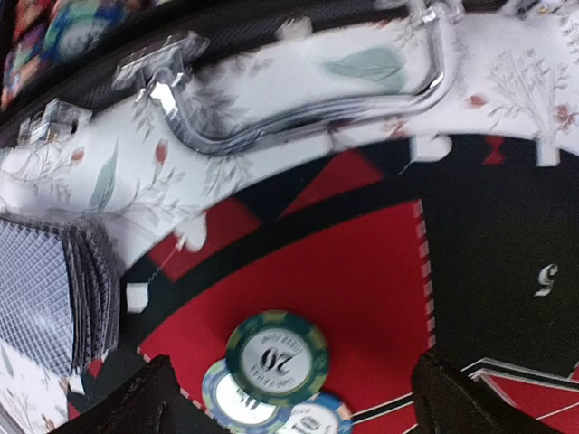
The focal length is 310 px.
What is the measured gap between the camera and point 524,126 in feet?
0.33

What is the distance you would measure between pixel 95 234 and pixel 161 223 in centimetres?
2.8

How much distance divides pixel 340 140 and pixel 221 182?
4.7 centimetres

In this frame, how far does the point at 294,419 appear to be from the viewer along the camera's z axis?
11.3 cm

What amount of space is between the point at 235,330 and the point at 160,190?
0.06m

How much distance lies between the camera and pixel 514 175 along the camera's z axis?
0.10 m

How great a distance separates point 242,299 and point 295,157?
0.186 ft

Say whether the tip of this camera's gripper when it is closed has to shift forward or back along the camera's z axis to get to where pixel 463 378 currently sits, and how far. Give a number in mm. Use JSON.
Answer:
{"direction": "back", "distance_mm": 25}

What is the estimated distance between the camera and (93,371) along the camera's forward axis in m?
0.13

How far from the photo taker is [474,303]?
105 millimetres

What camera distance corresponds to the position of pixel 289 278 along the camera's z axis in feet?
0.37

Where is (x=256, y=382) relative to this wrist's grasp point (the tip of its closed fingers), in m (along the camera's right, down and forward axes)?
(-0.015, 0.014, 0.015)

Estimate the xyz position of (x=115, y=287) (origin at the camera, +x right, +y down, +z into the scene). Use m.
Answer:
(-0.075, 0.031, 0.115)

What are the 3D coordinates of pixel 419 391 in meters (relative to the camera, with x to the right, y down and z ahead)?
(0.044, 0.061, 0.089)

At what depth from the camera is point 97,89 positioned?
93 millimetres

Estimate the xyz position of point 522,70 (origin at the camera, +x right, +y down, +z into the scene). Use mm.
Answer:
(100, -62, 98)

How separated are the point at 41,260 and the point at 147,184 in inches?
2.15

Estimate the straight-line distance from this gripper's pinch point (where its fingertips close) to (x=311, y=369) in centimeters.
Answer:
1.6

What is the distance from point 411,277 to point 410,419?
2.71 inches

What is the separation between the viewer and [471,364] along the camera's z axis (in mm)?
106

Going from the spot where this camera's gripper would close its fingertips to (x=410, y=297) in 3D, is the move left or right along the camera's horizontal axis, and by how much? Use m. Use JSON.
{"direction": "right", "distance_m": 0.043}

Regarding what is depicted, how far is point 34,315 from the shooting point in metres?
0.09
